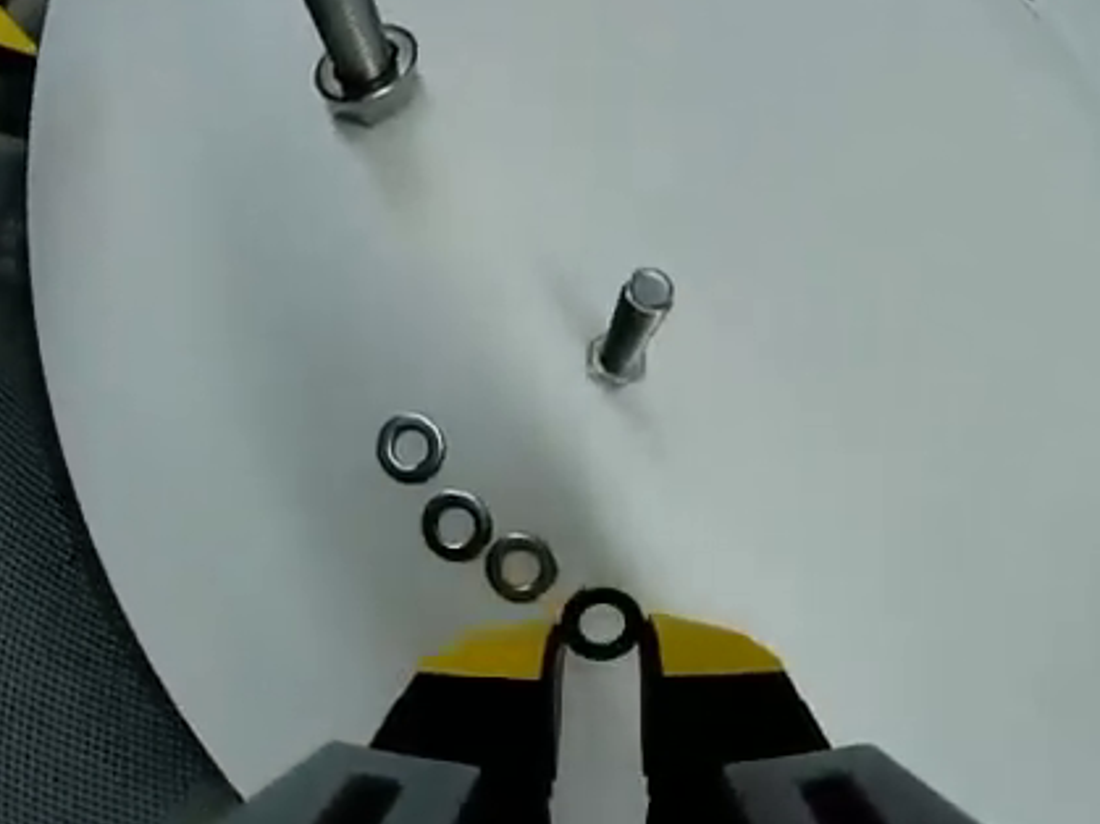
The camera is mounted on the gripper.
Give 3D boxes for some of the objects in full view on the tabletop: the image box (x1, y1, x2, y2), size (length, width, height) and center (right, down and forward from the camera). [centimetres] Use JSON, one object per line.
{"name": "silver metal bolt", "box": [588, 268, 675, 386], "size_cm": [1.3, 1.1, 6.0], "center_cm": [1.8, -1.7, 12.6]}

